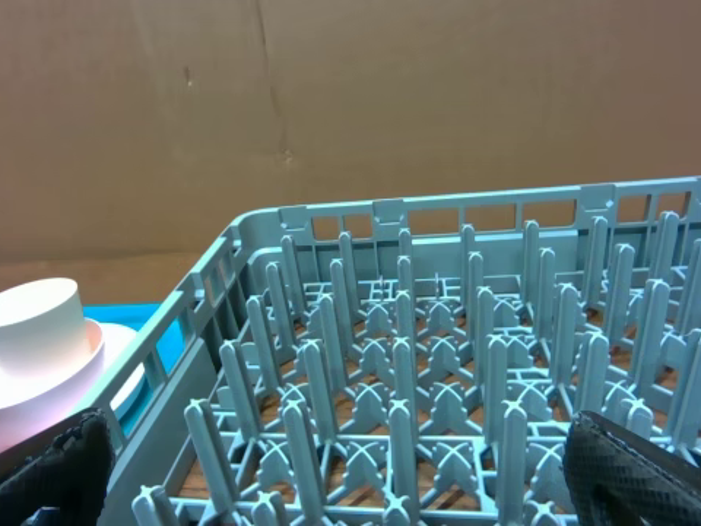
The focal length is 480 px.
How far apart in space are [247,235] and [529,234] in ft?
0.852

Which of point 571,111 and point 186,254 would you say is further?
point 186,254

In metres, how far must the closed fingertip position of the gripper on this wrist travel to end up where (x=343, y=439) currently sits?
0.232

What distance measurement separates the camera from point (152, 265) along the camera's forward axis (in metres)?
0.642

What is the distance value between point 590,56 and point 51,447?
0.568 m

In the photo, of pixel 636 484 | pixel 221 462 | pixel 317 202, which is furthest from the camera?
pixel 317 202

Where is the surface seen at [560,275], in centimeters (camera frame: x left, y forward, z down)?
(-19.1, 43.8, 1.1)

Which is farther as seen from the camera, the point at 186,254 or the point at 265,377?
the point at 186,254

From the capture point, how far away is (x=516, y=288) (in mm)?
448

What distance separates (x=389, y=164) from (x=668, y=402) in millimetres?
368

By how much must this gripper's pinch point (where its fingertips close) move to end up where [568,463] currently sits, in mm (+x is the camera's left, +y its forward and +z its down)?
(-47, 1, 6)

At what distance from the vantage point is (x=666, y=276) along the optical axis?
0.386 metres

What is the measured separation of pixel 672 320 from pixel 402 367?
0.747 ft

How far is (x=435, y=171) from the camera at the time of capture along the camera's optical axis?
56.6 centimetres

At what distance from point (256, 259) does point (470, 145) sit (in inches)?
10.93

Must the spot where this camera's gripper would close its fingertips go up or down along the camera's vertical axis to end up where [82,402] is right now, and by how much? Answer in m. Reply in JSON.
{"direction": "down", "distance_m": 0.037}

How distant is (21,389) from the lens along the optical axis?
329 mm

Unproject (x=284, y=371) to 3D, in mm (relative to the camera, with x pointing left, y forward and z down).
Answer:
(56, 399, 92)

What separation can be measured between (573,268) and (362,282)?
0.194 metres

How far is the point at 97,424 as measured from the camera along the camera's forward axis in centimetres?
8.9

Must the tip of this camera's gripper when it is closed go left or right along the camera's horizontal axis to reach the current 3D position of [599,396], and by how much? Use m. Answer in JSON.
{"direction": "right", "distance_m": 0.151}

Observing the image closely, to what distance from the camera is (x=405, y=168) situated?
0.569 m

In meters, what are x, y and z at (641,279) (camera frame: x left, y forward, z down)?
(-0.243, 0.400, 0.014)

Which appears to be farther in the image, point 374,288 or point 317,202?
point 317,202

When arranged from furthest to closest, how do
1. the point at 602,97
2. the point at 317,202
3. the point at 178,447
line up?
the point at 317,202 → the point at 602,97 → the point at 178,447

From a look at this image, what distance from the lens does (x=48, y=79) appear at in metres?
0.573

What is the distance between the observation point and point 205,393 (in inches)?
13.80
